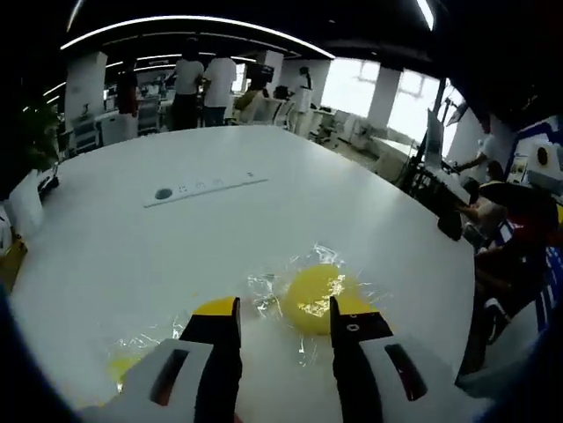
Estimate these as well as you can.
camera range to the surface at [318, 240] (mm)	304
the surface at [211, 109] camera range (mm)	2108
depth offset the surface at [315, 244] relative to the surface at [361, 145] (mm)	-4017
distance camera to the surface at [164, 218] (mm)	272
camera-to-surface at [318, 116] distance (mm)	4248
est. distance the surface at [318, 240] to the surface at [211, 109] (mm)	2525
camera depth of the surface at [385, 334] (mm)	62
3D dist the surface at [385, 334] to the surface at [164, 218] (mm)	333
